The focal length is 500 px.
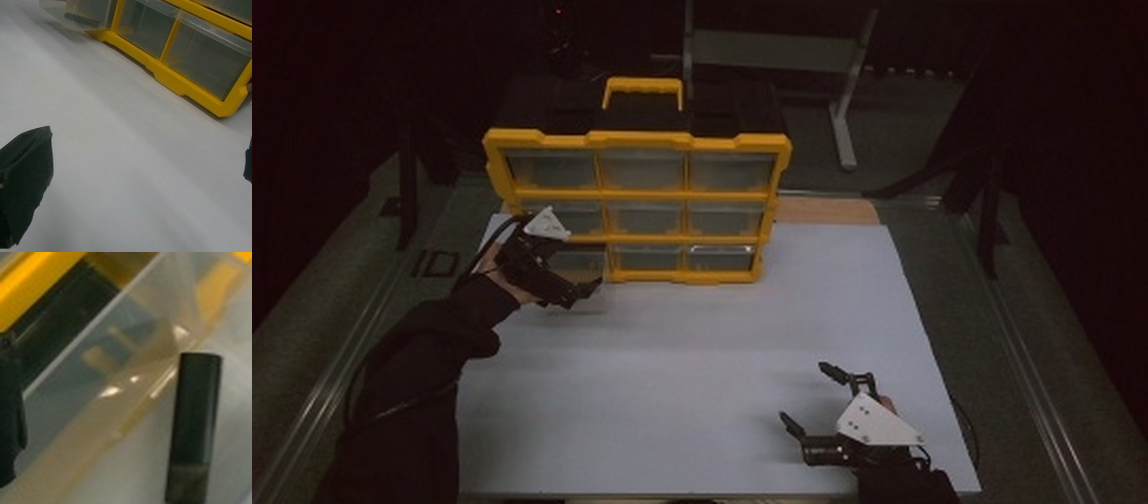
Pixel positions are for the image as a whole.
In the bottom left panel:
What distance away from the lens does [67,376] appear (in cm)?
17.1

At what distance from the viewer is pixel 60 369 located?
0.158 m

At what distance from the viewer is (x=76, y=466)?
222mm

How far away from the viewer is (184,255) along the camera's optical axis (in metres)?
0.159

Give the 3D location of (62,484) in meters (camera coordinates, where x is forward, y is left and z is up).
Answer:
(0.222, 0.025, -0.044)

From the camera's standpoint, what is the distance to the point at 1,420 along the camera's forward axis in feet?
0.283

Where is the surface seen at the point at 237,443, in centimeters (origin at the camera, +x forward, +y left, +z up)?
(21.8, -4.9, -2.9)

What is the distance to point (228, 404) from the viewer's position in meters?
0.225

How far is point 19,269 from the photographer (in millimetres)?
135

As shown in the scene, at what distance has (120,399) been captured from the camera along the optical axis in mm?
216

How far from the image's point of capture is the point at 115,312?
0.159 m
